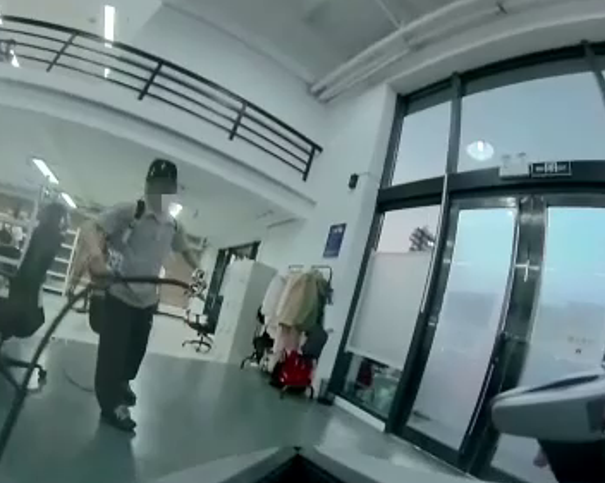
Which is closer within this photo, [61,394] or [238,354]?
[61,394]

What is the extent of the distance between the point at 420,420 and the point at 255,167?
125.65 inches

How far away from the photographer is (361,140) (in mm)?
3349

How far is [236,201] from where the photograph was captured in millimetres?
3899

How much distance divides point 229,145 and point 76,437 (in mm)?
3036

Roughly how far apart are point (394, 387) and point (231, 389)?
1.575 metres

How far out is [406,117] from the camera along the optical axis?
3.388 metres

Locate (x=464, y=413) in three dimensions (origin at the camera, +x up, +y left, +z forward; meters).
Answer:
(-1.223, -1.276, 1.490)

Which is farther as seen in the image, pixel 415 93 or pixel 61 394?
pixel 415 93

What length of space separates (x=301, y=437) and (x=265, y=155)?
132.64 inches

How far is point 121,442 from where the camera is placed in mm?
880

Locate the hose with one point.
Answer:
[4, 435]

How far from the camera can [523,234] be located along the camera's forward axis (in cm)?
173.0

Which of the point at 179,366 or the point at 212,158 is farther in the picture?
the point at 212,158

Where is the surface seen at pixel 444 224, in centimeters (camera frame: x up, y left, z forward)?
(20.7, -129.8, 229.3)

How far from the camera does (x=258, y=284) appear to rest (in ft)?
12.089

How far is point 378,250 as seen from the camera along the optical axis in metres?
2.905

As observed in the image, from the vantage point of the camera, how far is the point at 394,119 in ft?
11.157
